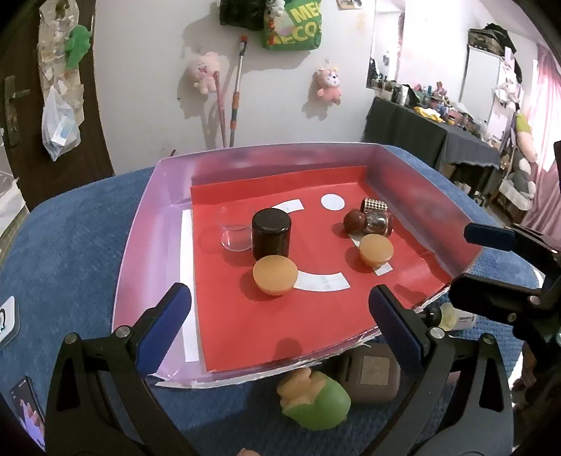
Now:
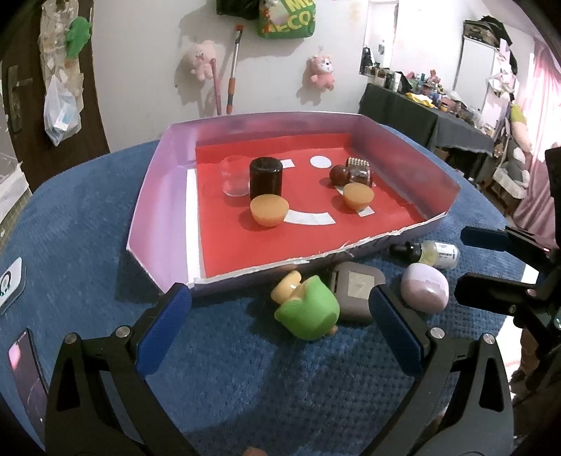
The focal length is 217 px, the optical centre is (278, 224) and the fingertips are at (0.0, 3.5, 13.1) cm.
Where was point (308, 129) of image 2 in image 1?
[318, 161]
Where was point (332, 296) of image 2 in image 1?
[344, 392]
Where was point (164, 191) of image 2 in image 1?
[156, 237]
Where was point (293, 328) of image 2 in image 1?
[302, 422]
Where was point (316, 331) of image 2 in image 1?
[326, 424]
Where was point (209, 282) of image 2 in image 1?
[208, 387]
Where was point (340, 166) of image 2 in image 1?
[356, 211]
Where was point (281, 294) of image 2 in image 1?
[289, 393]
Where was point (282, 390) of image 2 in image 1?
out of view
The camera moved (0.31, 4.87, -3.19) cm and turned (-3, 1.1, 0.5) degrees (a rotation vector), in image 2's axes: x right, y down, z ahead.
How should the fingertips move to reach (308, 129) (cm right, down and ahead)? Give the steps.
In image 1: (318, 161)
Lens distortion: too large to triangulate
Depth by eye ~ 31.7 cm
Right of the camera ~ 4.7 cm
Down from the camera ~ -15.0 cm
From the fingertips = (right, down, depth) - fingertips = (4.7, -15.0, 31.7) - (0.0, 3.5, 13.1) = (4.7, -18.5, 18.6) cm
Would the fingertips close on that exact spot? no
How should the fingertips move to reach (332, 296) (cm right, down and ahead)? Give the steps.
In image 1: (344, 392)
Lens distortion: too large to triangulate
Depth by eye ~ 13.2 cm
Right of the camera ~ 3.5 cm
Down from the camera ~ 4.6 cm
From the fingertips = (right, down, depth) - fingertips = (3.5, 4.6, 13.2) - (0.0, 3.5, 13.1) = (3.5, 1.1, 0.1) cm
Would the fingertips close on that exact spot? maybe
